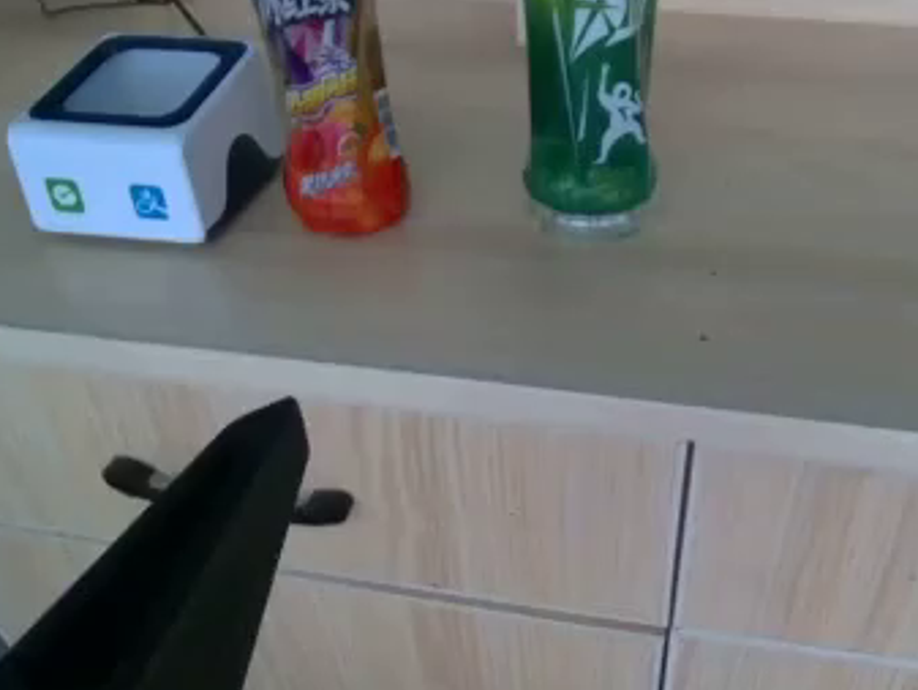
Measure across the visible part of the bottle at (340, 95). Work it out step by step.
True size ≈ 4.7 cm
Edge pixels: (285, 105), (385, 88)
Apparent size = sqrt((385 - 285)^2 + (105 - 88)^2) = 101 px
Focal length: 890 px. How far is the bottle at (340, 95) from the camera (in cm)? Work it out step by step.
Distance = focal length * true size / apparent size = 890 * 4.7 / 101 = 41.4 cm
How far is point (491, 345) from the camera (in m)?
0.403
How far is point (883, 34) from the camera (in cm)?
65.0
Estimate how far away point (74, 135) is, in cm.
42.4
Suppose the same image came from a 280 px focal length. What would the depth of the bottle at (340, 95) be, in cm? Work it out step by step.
Distance = focal length * true size / apparent size = 280 * 4.7 / 101 = 13.0 cm
